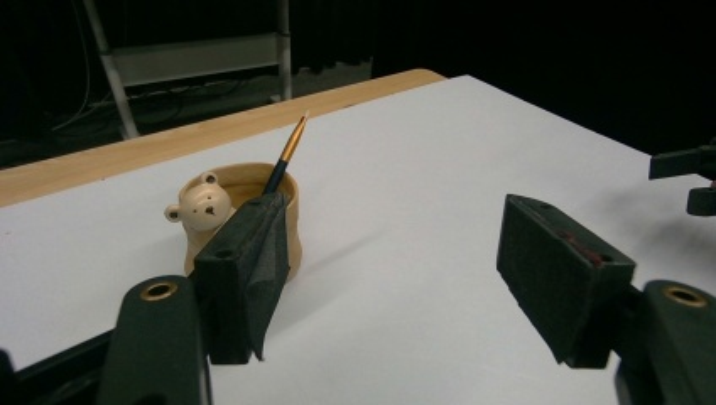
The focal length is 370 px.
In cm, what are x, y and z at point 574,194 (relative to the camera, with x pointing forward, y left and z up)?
(41.6, -25.0, 0.8)

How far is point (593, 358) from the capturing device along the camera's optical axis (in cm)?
7.1

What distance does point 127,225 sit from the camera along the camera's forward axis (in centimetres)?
31.5

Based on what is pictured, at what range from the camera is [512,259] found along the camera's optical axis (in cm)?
9.3

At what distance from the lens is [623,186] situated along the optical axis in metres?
0.440

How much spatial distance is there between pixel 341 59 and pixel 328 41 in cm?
16.7

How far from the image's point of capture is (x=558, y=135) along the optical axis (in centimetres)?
52.3

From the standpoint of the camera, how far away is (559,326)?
0.075 meters

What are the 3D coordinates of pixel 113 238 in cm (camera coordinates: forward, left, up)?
(30.2, 20.2, -3.1)

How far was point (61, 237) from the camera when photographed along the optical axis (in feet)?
0.979

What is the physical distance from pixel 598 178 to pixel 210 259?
0.502 metres

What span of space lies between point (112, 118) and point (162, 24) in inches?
19.93

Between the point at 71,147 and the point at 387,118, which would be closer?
the point at 387,118

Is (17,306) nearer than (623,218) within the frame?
Yes

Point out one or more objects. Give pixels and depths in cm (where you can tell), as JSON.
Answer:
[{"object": "cup", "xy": [292, 230]}, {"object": "paintbrush", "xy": [289, 152], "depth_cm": 26.1}]

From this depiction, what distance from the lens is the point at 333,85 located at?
7.346 feet

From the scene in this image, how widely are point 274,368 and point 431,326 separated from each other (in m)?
0.114

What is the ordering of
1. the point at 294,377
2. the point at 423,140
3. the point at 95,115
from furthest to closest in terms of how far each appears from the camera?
the point at 95,115
the point at 423,140
the point at 294,377
